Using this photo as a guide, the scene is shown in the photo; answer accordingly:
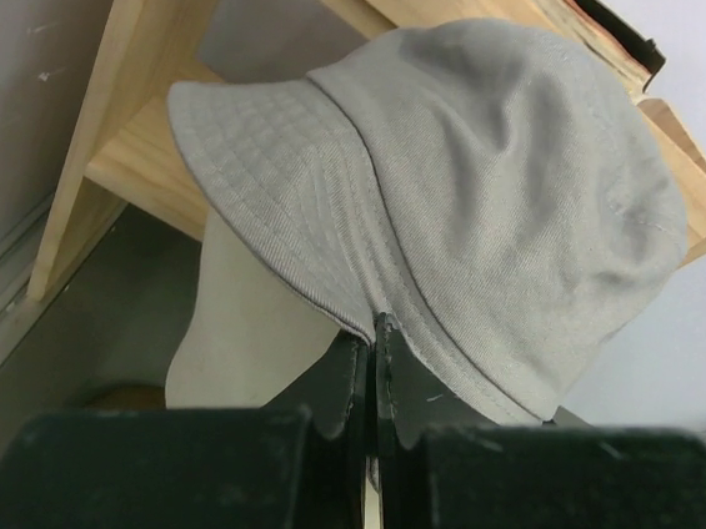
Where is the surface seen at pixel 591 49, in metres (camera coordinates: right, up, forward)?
(0.142, 0.129, 0.283)

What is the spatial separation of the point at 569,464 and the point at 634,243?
162 millimetres

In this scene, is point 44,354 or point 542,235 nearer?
point 542,235

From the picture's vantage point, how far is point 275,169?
0.14m

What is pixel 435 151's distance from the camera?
0.15m

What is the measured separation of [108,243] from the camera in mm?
555

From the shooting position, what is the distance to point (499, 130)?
0.15 meters

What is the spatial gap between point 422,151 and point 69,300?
0.47 metres

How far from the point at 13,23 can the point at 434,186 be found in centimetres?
31.3

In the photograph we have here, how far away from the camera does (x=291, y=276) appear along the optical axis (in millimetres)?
119

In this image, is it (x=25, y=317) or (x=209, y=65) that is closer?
(x=25, y=317)

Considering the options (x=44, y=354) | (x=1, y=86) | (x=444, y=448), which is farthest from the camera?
(x=44, y=354)

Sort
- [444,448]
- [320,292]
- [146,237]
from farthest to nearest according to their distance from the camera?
[146,237] → [320,292] → [444,448]

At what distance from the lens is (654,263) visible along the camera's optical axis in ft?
0.55

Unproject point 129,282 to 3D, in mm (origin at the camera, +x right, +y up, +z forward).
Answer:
(-248, -20, 547)

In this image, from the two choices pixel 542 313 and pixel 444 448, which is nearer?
pixel 444 448

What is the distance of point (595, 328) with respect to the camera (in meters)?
0.16

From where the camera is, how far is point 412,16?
25.4 cm

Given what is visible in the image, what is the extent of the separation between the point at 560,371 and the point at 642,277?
0.153ft

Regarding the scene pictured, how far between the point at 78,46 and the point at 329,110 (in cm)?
36.2

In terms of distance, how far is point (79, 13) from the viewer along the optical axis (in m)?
0.38

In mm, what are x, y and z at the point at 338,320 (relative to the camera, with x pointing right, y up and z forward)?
(-4, -14, 119)
